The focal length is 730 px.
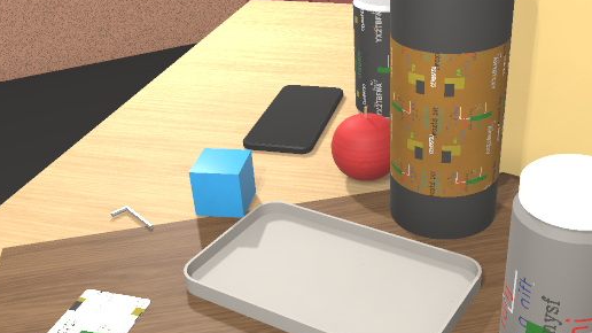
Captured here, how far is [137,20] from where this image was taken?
9.026 feet

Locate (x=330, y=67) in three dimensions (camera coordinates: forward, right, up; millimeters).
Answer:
(910, 44, 122)

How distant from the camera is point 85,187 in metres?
0.688

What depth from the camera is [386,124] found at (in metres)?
0.641

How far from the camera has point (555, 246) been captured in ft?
1.264

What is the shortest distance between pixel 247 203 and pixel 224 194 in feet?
0.085

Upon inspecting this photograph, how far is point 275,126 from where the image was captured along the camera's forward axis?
75.5 cm

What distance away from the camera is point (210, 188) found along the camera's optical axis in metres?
0.614

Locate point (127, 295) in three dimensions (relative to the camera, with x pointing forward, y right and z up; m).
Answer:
(0.542, -0.123, -0.095)

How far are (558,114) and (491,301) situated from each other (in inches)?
7.40

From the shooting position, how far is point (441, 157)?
0.539 meters

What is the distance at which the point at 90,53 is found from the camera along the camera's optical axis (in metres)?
2.733
